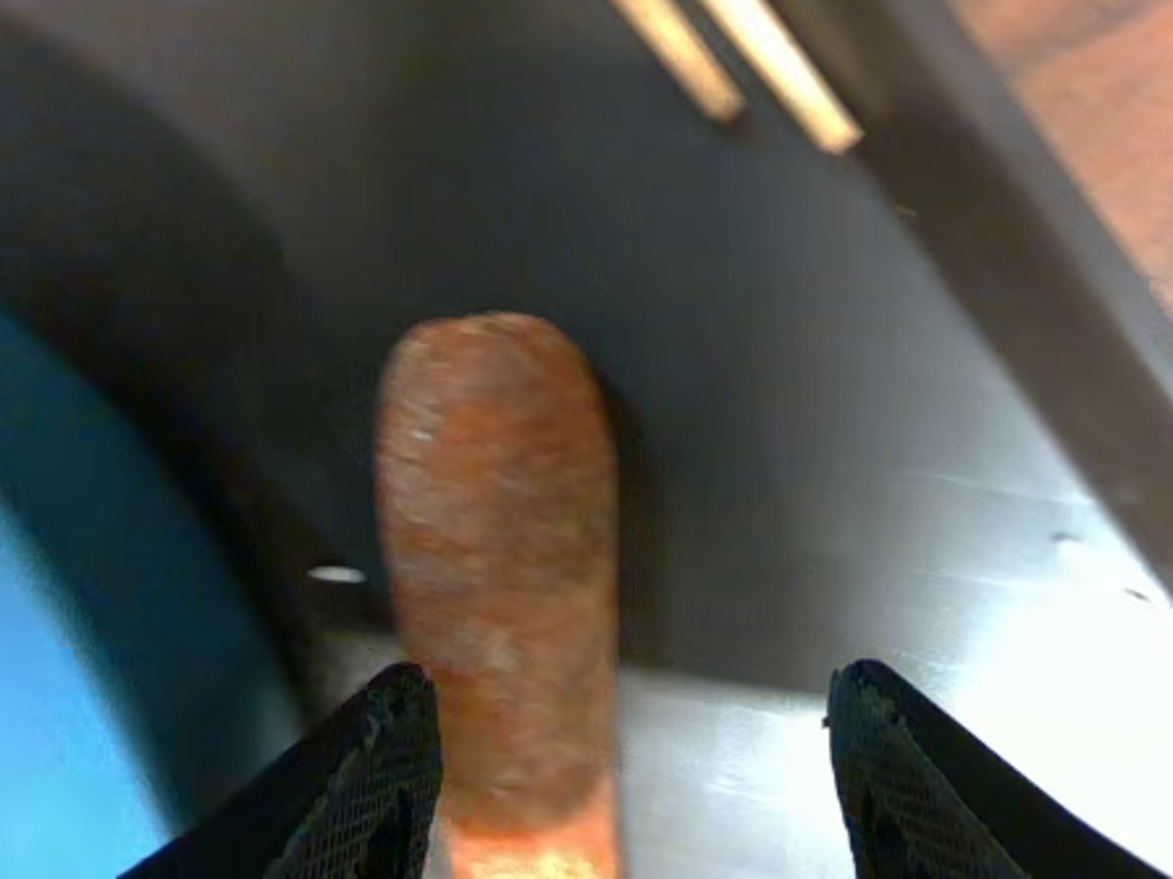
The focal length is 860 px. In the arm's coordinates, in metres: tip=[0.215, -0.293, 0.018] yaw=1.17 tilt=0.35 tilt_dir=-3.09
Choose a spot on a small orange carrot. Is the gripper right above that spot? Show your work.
Small orange carrot: at (497, 539)
Going straight down, the gripper lands at: (646, 627)
Offset right in the image ≈ -0.013 m
Offset up in the image ≈ 0.020 m
Image right, in the arm's axes = (cos(yaw), sin(yaw)) = (cos(1.17), sin(1.17)) = (0.390, 0.921)
Image up, in the arm's axes = (-sin(yaw), cos(yaw)) = (-0.921, 0.390)
Move = offset right · image right + offset up · image up = -0.013 · (0.390, 0.921) + 0.020 · (-0.921, 0.390) = (-0.023, -0.004) m
Goal = tip + move = (0.215, -0.293) + (-0.023, -0.004) = (0.192, -0.297) m
Length of the move = √((-0.023)² + (-0.004)²) = 0.023 m
Lined up (within 0.02 m)? 0.023 ≥ 0.02, so no
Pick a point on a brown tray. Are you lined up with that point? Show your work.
Brown tray: at (909, 463)
Going straight down, the gripper lands at: (646, 627)
Offset right in the image ≈ 0.034 m
Offset up in the image ≈ 0.025 m
Image right, in the arm's axes = (cos(yaw), sin(yaw)) = (cos(1.17), sin(1.17)) = (0.390, 0.921)
Image up, in the arm's axes = (-sin(yaw), cos(yaw)) = (-0.921, 0.390)
Move = offset right · image right + offset up · image up = 0.034 · (0.390, 0.921) + 0.025 · (-0.921, 0.390) = (-0.010, 0.041) m
Goal = tip + move = (0.215, -0.293) + (-0.010, 0.041) = (0.205, -0.252) m
Length of the move = √((-0.010)² + 0.041²) = 0.042 m
Lined up (within 0.02 m)? 0.042 ≥ 0.02, so no
